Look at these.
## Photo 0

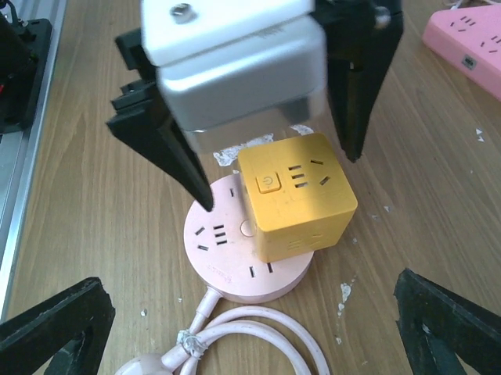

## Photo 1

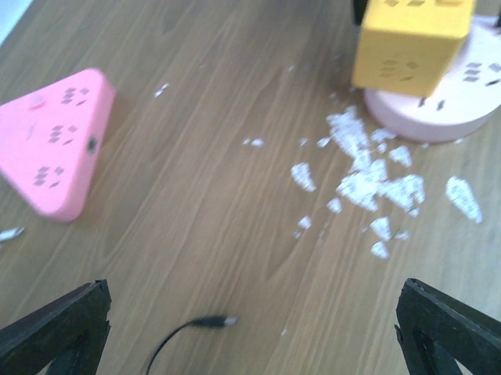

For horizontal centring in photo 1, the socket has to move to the right.
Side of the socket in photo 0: right.
